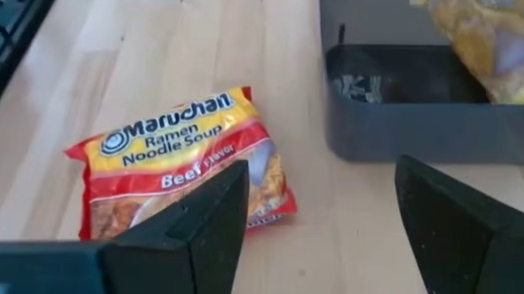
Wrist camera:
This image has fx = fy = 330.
The beef packet at (184, 168) closer than 6 centimeters to the fingertips?
A. No B. Yes
Answer: A
Identify whether the dark grey tray at (440, 113) is left or right of the gripper in the image.
A. right B. left
Answer: A
How far in front of the tool tip does the dark grey tray at (440, 113) sit along the approach axis, ignoring sideways offset?
A. 6 centimeters B. 8 centimeters
Answer: B
